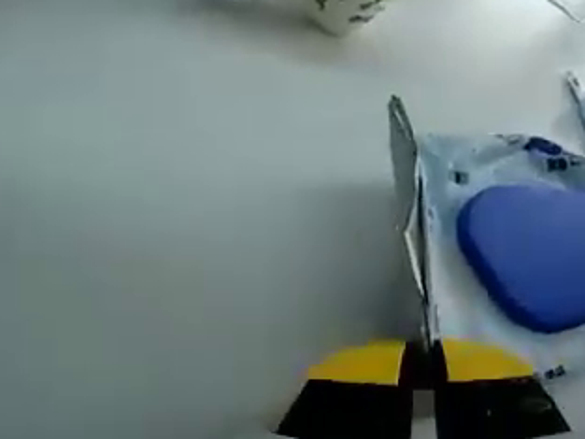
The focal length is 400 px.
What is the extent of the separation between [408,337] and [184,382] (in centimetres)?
9.4

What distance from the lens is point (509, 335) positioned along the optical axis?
0.499 feet

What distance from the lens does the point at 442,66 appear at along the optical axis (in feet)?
0.795

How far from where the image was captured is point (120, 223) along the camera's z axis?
14.1 centimetres

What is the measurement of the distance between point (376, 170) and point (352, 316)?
73 millimetres

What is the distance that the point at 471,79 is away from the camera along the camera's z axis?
0.823ft

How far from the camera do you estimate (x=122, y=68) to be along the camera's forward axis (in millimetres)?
162

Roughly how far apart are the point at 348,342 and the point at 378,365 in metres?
0.058

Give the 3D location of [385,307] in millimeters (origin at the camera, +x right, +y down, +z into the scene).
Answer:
(38, 38, 162)

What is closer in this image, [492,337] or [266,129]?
[492,337]

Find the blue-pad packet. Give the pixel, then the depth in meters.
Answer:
[548, 258], 0.160 meters

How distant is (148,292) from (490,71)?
281 millimetres

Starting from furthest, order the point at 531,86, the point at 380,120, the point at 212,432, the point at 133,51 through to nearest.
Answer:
the point at 531,86, the point at 380,120, the point at 133,51, the point at 212,432

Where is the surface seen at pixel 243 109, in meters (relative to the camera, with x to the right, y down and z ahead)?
(-0.024, -0.049, 0.177)

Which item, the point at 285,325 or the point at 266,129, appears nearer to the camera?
the point at 285,325

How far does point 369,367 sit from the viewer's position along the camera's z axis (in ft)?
0.310

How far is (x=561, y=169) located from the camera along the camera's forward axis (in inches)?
7.30

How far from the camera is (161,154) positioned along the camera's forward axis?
0.511ft
